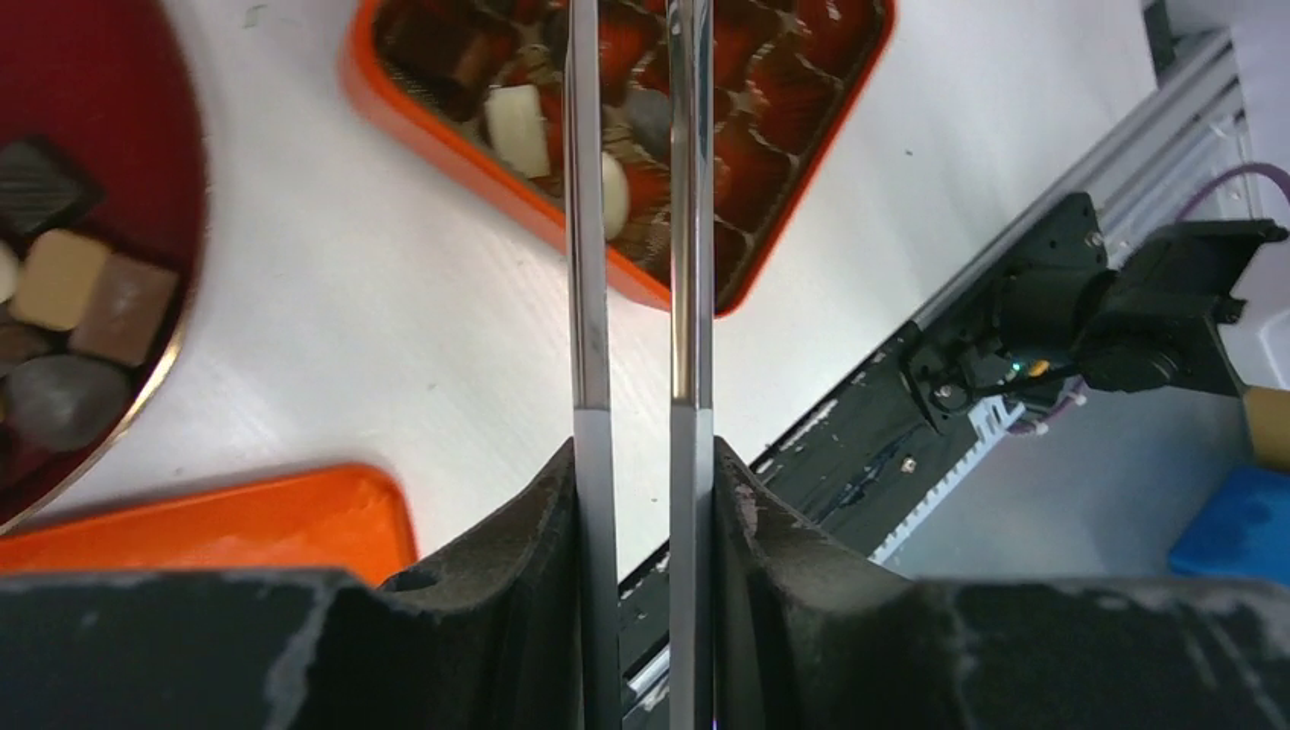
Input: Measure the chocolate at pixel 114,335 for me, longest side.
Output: around 3.6 centimeters
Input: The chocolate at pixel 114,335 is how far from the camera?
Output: around 23.1 centimeters
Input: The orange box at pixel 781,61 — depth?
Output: around 30.6 centimeters
